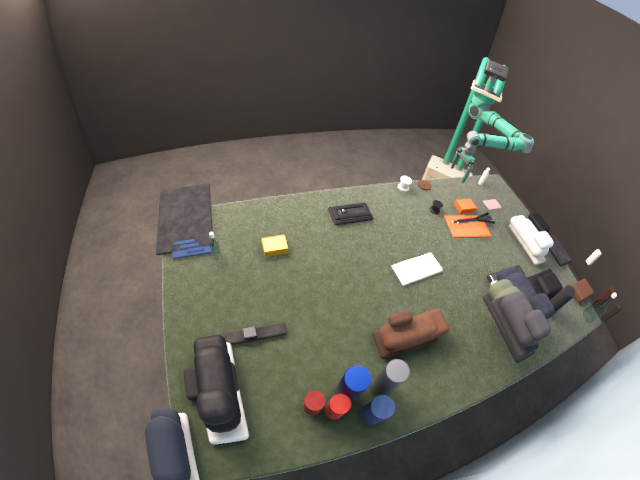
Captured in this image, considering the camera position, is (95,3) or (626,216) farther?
(626,216)

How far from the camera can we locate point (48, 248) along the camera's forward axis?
194.0 cm

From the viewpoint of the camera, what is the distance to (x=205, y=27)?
2.373 metres

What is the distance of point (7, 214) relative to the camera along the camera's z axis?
142.1cm

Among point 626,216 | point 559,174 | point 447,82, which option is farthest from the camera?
point 447,82

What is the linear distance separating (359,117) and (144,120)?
8.135ft

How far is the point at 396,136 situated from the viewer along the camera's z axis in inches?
151.49

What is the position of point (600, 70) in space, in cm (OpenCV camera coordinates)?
(266.9, -161.3, 191.8)

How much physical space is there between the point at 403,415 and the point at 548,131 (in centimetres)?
331.8

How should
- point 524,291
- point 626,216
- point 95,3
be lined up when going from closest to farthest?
point 524,291
point 95,3
point 626,216

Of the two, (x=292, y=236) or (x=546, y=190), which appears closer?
(x=292, y=236)

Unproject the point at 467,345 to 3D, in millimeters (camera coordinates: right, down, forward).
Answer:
(713, 510, 1385)

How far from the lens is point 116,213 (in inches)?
103.44

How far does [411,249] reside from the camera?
173.0cm

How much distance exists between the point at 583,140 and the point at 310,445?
348.5 centimetres

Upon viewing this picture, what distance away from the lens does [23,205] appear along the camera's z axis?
1623mm

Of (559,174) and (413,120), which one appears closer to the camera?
(559,174)

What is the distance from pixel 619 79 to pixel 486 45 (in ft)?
6.065

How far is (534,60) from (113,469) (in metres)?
5.227

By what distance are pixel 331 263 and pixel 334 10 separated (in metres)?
2.531

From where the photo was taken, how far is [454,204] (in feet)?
6.572

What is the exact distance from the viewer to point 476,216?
1.947 meters

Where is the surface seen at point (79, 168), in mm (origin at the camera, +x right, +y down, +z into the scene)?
(-2491, -740, 2624)
